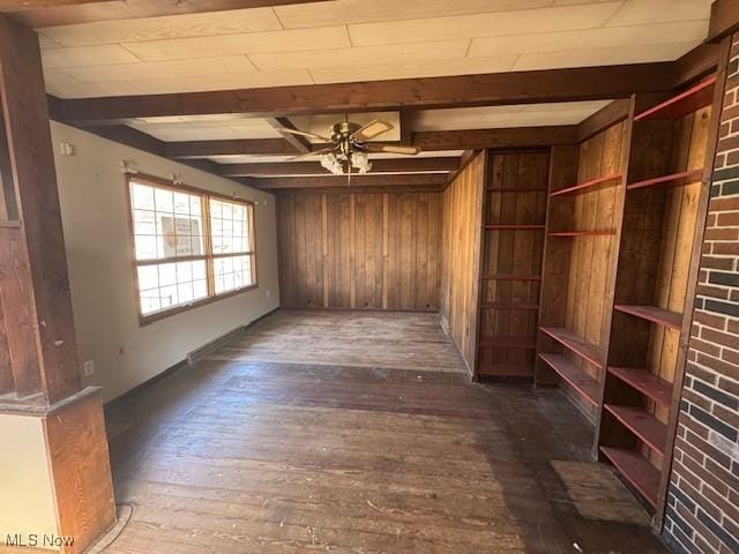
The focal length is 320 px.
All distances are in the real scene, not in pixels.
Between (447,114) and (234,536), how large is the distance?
126 inches

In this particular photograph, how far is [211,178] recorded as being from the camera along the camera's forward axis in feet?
14.5

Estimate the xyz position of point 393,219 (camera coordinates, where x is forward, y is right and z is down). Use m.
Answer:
(6.45, 0.48, -1.16)

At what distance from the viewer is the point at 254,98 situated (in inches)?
85.0

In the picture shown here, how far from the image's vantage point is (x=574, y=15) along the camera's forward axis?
1.42m

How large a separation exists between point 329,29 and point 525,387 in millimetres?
3477

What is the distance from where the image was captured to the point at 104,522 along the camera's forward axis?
65.7 inches

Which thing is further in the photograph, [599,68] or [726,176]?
[599,68]

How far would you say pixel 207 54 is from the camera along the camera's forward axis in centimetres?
173

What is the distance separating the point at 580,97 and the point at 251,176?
4255 mm

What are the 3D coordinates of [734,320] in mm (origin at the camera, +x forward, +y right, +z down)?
(1301, 1499, 178)

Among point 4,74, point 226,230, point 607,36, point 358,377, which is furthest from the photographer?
point 226,230

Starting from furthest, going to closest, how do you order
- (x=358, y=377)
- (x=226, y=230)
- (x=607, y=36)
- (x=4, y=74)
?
(x=226, y=230)
(x=358, y=377)
(x=607, y=36)
(x=4, y=74)

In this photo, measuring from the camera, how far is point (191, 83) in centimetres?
209

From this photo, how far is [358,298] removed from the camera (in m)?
6.73

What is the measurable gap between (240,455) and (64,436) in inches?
42.0

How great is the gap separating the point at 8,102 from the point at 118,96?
1.14 meters

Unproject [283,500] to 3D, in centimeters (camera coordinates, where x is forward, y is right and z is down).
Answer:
(188, -51, 132)

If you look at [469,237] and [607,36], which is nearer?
[607,36]

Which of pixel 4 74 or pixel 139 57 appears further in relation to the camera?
pixel 139 57

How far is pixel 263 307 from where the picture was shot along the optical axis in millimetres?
6145

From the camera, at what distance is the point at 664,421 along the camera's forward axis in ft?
6.38

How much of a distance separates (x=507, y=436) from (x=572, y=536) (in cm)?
84
